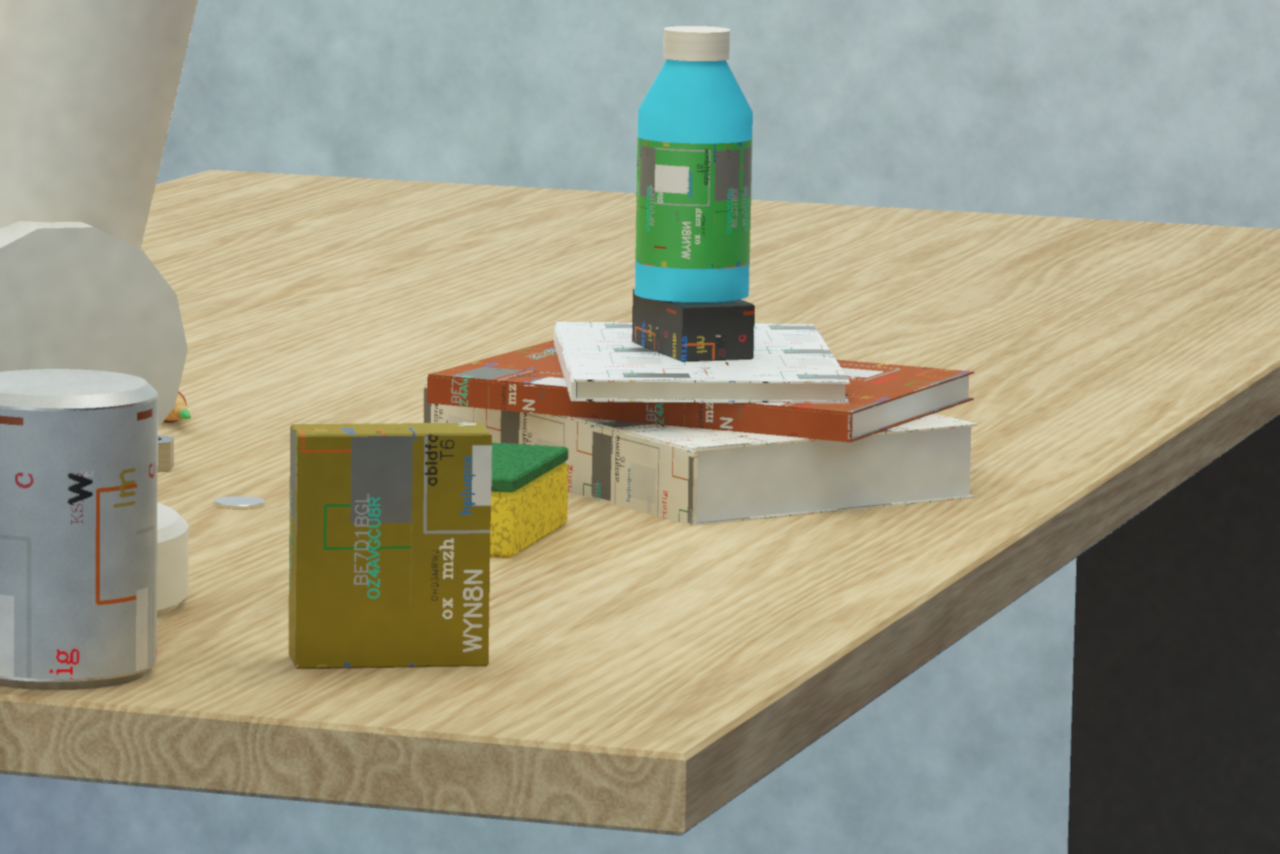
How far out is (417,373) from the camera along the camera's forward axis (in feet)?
9.475

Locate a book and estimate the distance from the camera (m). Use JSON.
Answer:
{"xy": [664, 378], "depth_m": 2.502}

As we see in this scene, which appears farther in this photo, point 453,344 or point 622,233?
point 622,233

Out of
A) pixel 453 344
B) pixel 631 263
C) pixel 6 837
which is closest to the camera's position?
pixel 453 344

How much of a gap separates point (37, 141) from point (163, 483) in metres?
0.368

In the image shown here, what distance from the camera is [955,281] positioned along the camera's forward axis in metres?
3.278

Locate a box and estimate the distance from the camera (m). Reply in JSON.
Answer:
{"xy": [695, 329], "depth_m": 2.550}

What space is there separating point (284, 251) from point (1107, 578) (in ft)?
1.756

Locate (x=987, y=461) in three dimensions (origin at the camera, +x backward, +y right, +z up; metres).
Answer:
(-2.647, 0.162, -0.016)

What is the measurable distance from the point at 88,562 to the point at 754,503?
0.469 m

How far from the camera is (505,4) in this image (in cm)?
486.7

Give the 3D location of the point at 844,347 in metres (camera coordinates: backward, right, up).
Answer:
(-3.007, 0.108, 0.042)

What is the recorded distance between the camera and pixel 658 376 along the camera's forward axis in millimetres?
2508

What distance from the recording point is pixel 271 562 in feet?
7.739

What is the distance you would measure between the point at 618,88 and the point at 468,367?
2265mm

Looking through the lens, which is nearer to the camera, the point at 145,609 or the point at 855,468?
the point at 145,609

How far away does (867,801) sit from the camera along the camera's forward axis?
484.8 centimetres

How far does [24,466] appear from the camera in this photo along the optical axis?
2079 mm

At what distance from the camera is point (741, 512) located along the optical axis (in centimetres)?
247.8
